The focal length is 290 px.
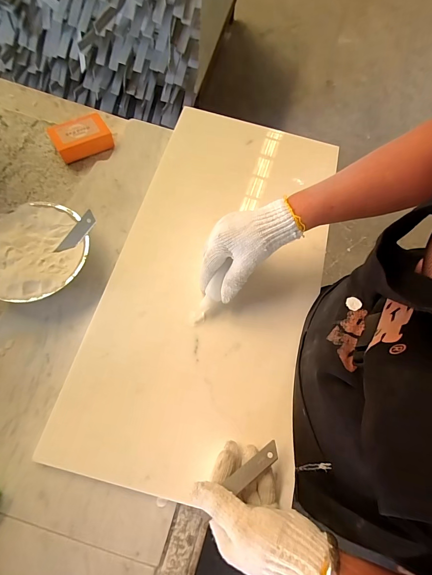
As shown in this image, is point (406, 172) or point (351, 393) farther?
point (406, 172)

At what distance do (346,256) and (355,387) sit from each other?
131.2cm

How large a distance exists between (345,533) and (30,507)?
0.333m

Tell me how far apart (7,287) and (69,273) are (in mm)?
74

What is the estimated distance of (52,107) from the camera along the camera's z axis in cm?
56.0

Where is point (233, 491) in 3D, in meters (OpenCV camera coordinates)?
(0.018, 0.211, 0.300)

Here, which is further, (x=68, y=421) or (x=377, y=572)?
(x=68, y=421)

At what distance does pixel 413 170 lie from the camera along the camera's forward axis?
1.042ft

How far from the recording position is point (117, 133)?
1.785ft

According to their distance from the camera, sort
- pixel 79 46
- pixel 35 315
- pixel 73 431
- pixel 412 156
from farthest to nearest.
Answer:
pixel 79 46 > pixel 35 315 > pixel 73 431 > pixel 412 156

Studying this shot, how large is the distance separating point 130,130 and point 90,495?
0.571 metres

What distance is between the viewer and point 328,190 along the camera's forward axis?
0.342m

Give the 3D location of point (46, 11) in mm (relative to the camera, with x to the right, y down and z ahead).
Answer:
(-726, -1182, 1241)

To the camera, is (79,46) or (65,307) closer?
(65,307)

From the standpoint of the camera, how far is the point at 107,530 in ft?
1.068

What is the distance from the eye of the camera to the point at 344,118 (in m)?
1.898

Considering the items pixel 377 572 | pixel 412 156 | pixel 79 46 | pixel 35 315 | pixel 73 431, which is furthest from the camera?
pixel 79 46

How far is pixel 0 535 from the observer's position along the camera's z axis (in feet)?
1.039

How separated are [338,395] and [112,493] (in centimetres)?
28.0

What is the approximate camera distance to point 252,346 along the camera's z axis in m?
0.397

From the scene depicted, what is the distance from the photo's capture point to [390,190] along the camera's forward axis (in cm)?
33.2

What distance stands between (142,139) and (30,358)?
1.337 ft

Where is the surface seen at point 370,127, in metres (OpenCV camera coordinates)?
(0.993, -1.034, 1.867)
